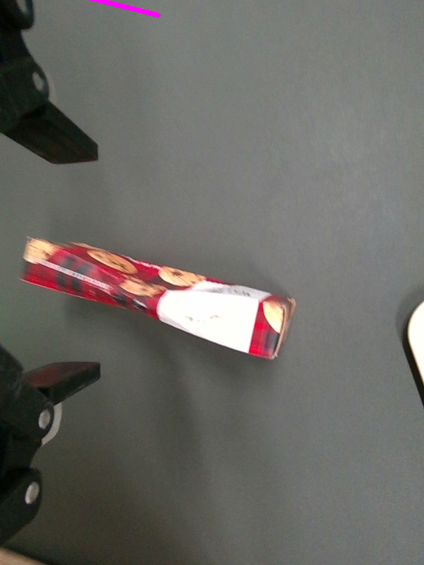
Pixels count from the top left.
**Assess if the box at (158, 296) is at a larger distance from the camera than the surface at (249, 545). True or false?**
false

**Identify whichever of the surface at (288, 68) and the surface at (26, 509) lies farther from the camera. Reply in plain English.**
The surface at (288, 68), I'd say.

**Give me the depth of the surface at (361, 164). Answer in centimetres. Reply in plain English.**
30.9 centimeters or so.

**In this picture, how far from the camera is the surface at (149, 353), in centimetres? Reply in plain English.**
It's about 35.9 centimeters away.

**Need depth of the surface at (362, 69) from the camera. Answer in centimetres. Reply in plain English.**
It's 31.2 centimeters away.

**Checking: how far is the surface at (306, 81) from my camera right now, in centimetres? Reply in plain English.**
I'd say 32.5 centimeters.

